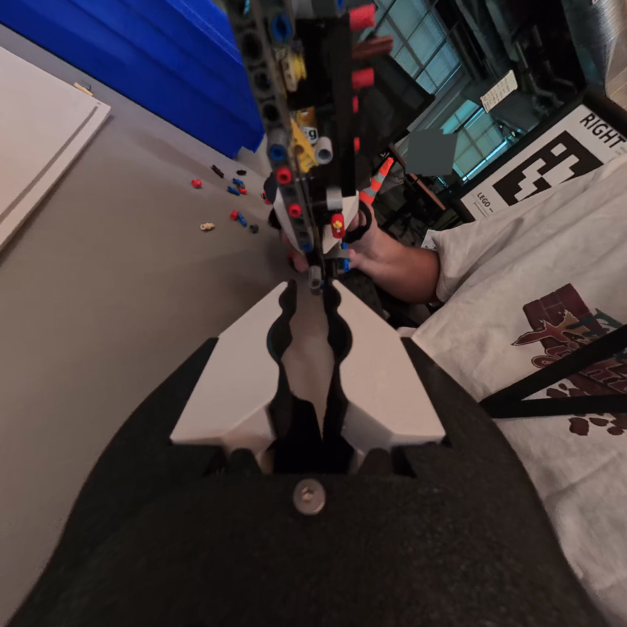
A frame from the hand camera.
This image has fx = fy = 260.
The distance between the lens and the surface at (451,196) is 714 mm.
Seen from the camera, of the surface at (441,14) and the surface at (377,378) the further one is the surface at (441,14).
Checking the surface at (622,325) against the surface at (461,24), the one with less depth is the surface at (622,325).
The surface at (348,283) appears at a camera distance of 342 mm.
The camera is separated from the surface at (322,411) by 222 mm.
